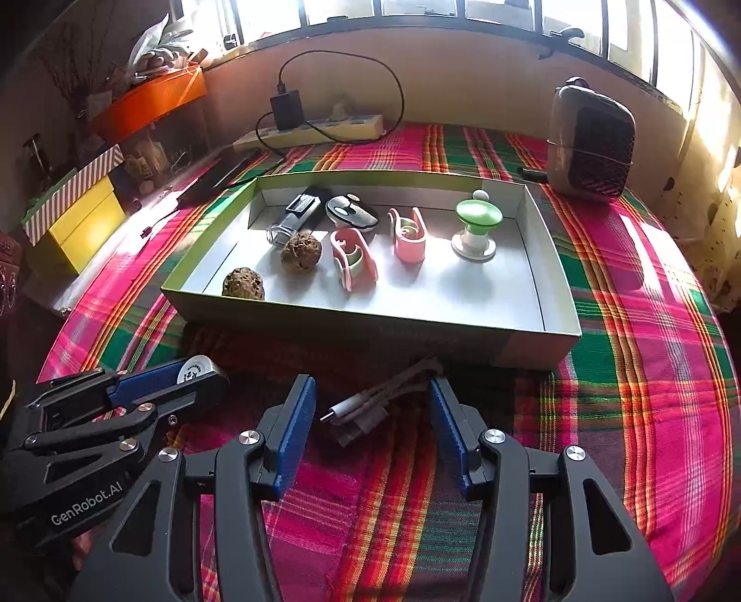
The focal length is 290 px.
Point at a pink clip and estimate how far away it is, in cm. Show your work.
Pixel: (407, 233)
Edge pixels: (392, 237), (427, 232)
Apparent size = √((427 - 392)² + (237 - 232)²) = 35 px
Physical size ≈ 2.4 cm
Depth = focal length · physical size / apparent size = 290 · 2.4 / 35 = 19.9 cm
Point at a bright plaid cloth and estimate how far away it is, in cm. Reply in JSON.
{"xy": [371, 521], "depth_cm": 9.9}
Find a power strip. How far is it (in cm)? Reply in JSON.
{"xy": [359, 126], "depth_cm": 35.8}
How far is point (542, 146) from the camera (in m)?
0.36
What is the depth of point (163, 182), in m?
0.40
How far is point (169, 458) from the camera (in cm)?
6.0
